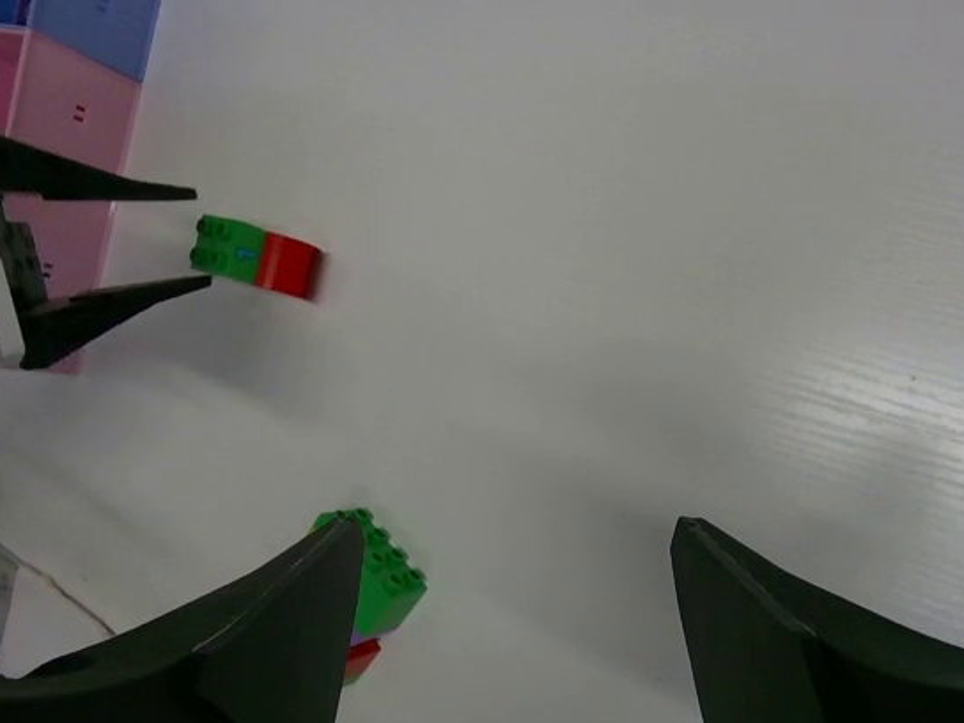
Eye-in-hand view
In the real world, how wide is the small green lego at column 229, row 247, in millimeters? About 36mm, judging by the image.
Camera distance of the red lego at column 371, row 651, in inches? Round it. Around 15in.
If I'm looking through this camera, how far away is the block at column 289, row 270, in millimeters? The depth is 393mm.
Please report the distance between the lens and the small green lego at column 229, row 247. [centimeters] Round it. 37cm or so.
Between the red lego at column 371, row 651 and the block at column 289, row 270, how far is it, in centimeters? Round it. That's roughly 22cm.
